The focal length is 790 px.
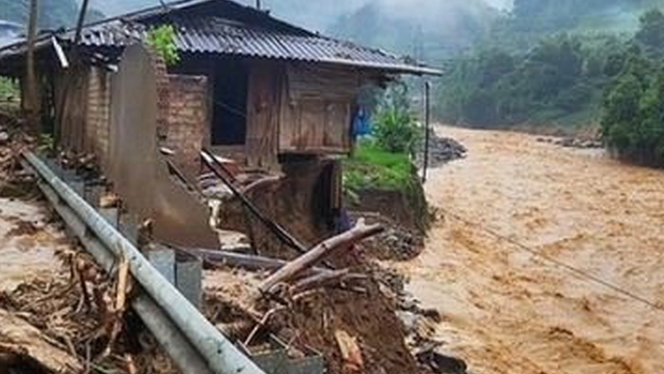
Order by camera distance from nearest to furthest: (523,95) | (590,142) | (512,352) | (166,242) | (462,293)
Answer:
(166,242) → (512,352) → (462,293) → (590,142) → (523,95)

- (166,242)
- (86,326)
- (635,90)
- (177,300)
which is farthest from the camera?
(635,90)

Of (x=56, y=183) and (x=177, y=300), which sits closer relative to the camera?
(x=177, y=300)

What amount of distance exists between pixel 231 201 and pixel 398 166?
14.1m

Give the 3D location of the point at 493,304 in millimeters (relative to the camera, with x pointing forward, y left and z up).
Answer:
(16841, -3466, -2497)

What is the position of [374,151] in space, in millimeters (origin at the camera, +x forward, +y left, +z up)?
(27607, -1516, 1253)

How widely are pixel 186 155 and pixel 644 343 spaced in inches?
385

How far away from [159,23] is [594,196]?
20587 millimetres

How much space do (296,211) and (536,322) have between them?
5247 mm

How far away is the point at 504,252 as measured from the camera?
855 inches

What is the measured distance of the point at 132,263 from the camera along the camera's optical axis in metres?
3.79

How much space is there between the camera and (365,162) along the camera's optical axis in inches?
947

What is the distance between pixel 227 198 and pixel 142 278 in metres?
6.79

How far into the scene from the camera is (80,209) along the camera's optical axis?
5.68 m

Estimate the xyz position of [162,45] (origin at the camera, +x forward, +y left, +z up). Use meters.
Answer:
(11.74, 2.52, 2.11)

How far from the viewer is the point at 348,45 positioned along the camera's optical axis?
15921 mm

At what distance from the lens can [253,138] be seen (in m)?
14.7

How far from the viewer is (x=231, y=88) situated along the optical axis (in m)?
15.0

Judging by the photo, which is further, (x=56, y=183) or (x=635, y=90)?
(x=635, y=90)

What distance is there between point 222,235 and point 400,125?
73.3 feet

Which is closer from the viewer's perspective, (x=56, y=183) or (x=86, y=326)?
(x=86, y=326)

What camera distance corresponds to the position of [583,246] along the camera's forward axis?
21.9 m

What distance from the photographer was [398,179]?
2253cm
